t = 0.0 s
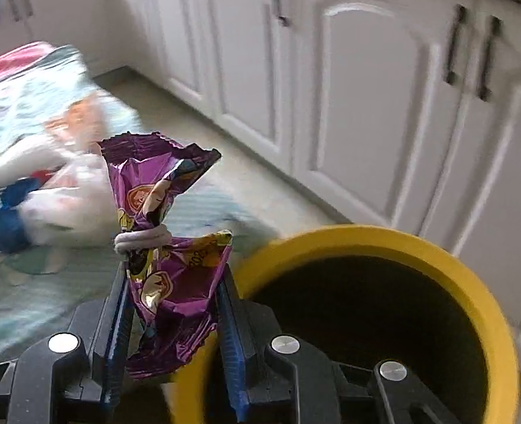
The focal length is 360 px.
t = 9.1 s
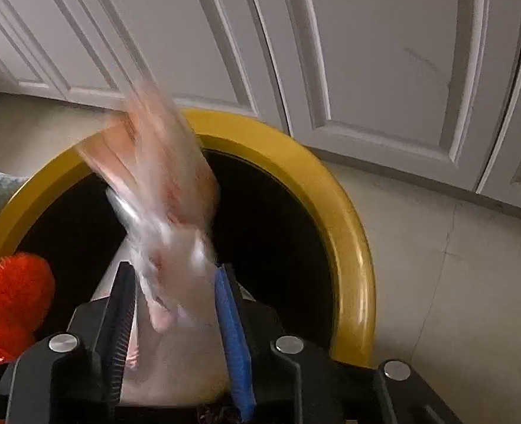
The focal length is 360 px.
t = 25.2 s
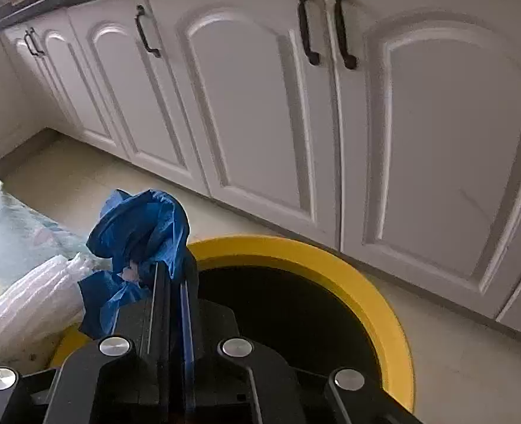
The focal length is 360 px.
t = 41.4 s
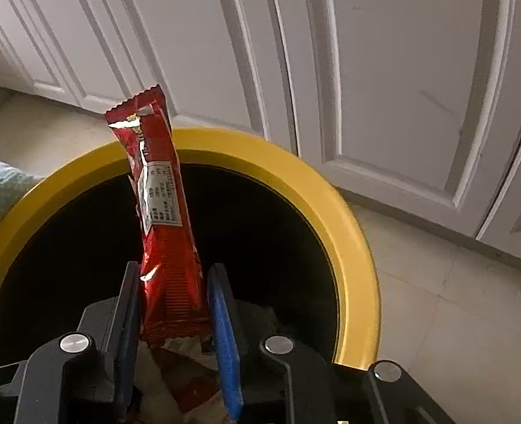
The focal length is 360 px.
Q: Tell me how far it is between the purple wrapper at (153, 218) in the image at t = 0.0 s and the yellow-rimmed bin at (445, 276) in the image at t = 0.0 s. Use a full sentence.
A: A string stretched from the purple wrapper at (153, 218) in the image at t = 0.0 s to the yellow-rimmed bin at (445, 276) in the image at t = 0.0 s would measure 11.2 inches.
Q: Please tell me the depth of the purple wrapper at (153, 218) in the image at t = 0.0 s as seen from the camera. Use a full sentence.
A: The distance between the camera and the purple wrapper at (153, 218) in the image at t = 0.0 s comes out to 4.0 inches.
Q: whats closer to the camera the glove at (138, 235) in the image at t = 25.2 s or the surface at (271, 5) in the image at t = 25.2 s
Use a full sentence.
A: Of the glove at (138, 235) in the image at t = 25.2 s and the surface at (271, 5) in the image at t = 25.2 s, nearest the camera position is the glove at (138, 235) in the image at t = 25.2 s.
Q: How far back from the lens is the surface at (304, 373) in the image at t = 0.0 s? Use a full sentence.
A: The surface at (304, 373) in the image at t = 0.0 s appears at a camera distance of 3.0 inches.
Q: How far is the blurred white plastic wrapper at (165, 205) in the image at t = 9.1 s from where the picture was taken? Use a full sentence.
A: The camera sees the blurred white plastic wrapper at (165, 205) in the image at t = 9.1 s at a depth of 5.1 inches.
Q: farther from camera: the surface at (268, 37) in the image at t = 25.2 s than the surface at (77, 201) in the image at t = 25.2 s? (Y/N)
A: N
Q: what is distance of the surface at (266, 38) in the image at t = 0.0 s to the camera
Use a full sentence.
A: The surface at (266, 38) in the image at t = 0.0 s appears at a camera distance of 31.7 inches.
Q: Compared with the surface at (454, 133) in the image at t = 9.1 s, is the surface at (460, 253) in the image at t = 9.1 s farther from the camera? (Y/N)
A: Y
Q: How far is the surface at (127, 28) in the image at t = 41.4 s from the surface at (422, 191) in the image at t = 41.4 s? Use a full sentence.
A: The real-world distance between the surface at (127, 28) in the image at t = 41.4 s and the surface at (422, 191) in the image at t = 41.4 s is approximately 26.5 inches.
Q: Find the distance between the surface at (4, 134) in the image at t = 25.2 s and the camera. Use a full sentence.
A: Looking through the camera, the surface at (4, 134) in the image at t = 25.2 s is about 56.9 inches away.
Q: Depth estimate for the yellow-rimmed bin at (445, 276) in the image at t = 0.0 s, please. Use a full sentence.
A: The yellow-rimmed bin at (445, 276) in the image at t = 0.0 s has a depth from the camera of 11.6 inches.
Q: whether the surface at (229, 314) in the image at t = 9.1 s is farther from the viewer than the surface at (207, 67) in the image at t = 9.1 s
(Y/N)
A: N
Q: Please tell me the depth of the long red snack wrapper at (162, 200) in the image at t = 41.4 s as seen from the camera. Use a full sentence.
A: The camera depth at the long red snack wrapper at (162, 200) in the image at t = 41.4 s is 4.8 inches.
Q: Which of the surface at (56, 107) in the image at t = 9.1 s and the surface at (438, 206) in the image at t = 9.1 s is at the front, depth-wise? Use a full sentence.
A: Depth-wise, of the surface at (56, 107) in the image at t = 9.1 s and the surface at (438, 206) in the image at t = 9.1 s, the nearer is the surface at (438, 206) in the image at t = 9.1 s.
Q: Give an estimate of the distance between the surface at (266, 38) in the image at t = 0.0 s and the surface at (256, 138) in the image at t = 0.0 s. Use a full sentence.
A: A straight line from the surface at (266, 38) in the image at t = 0.0 s to the surface at (256, 138) in the image at t = 0.0 s would be 13.3 inches long.
